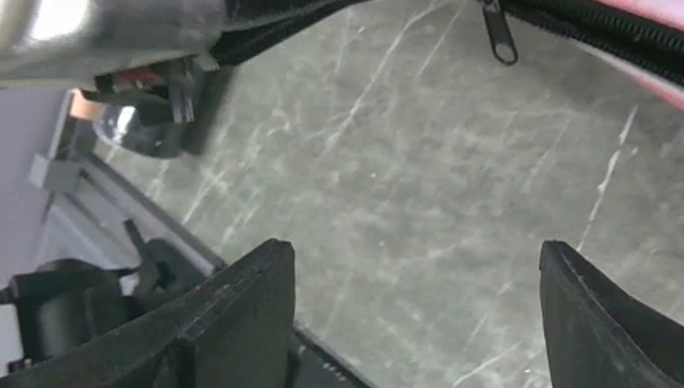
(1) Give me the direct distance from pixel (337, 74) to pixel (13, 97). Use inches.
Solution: around 14.7 in
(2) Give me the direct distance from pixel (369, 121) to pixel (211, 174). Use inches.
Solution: around 6.8 in
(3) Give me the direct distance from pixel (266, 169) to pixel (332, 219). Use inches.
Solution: around 3.1 in
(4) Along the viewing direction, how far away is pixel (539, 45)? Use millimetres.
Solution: around 371 mm
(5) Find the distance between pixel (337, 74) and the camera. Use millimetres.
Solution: around 483 mm
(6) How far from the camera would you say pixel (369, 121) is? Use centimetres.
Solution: around 45.9 cm
